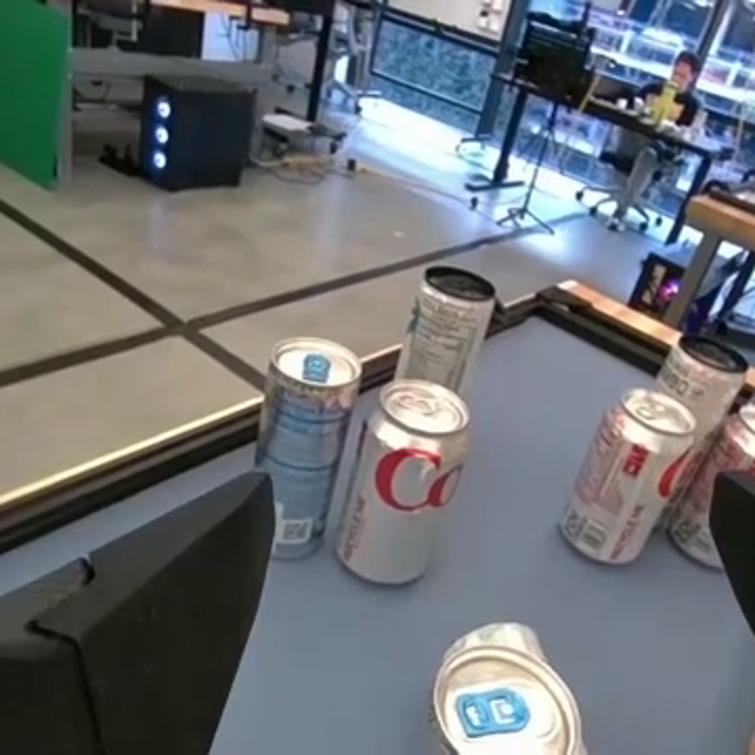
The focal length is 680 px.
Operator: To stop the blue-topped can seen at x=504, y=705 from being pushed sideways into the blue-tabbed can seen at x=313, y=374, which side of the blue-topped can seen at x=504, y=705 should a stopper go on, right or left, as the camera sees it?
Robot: left
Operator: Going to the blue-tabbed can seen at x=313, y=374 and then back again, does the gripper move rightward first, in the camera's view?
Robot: no
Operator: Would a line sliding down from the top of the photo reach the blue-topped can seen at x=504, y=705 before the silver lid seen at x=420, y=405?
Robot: no
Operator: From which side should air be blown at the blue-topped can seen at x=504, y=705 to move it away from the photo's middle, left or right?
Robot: left
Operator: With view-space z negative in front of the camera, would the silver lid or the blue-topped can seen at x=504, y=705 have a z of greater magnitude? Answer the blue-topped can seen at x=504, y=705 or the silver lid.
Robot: the silver lid
